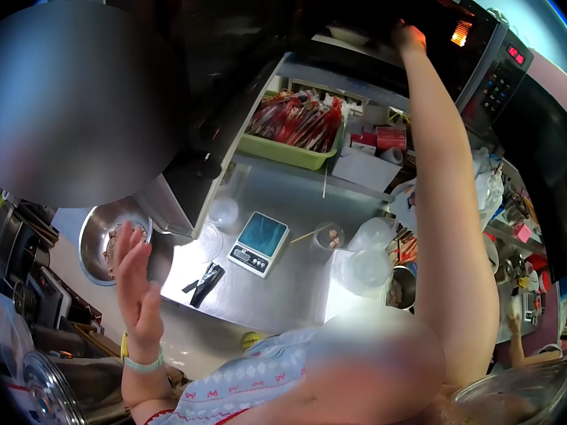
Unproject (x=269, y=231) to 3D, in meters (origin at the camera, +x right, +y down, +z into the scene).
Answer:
(-0.050, 0.066, 0.774)

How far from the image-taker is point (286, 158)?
2.018 ft

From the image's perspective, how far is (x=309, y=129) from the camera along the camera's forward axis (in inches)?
24.71

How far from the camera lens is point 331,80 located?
365 mm

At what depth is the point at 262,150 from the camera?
2.028 ft

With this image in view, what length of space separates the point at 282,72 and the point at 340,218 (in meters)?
0.675

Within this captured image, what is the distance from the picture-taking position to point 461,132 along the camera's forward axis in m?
0.201

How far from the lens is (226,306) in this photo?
667 millimetres

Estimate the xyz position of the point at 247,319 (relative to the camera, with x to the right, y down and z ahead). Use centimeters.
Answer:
(-12.0, 35.1, 64.8)

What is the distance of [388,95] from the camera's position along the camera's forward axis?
1.186ft

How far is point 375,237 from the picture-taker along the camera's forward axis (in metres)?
0.601

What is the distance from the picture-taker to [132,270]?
188 millimetres

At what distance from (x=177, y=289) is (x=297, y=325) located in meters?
0.433

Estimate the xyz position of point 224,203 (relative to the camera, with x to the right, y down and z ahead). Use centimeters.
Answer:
(-22.5, -3.6, 81.4)
